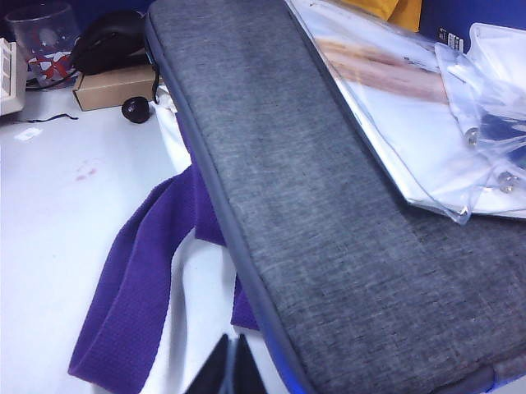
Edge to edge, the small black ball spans three centimetres.
